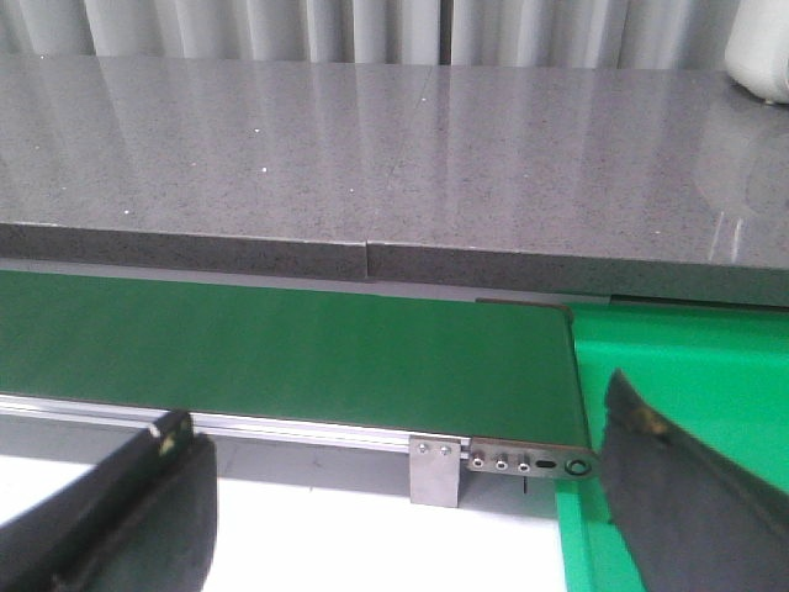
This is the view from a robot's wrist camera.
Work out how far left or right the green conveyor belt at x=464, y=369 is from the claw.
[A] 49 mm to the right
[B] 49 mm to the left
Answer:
[A] 49 mm to the right
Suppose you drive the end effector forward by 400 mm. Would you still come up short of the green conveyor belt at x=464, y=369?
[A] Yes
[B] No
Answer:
[B] No
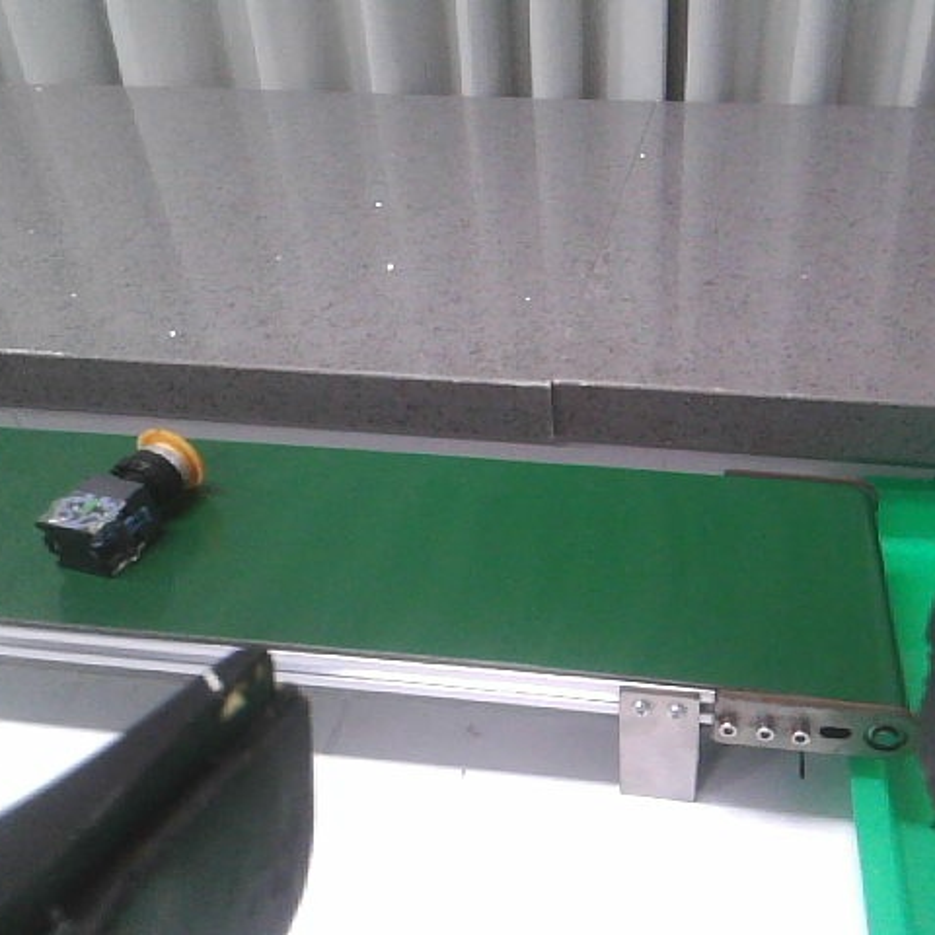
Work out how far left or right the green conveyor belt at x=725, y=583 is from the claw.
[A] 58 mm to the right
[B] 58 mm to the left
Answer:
[A] 58 mm to the right
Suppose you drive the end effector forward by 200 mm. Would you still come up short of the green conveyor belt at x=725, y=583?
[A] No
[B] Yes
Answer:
[B] Yes
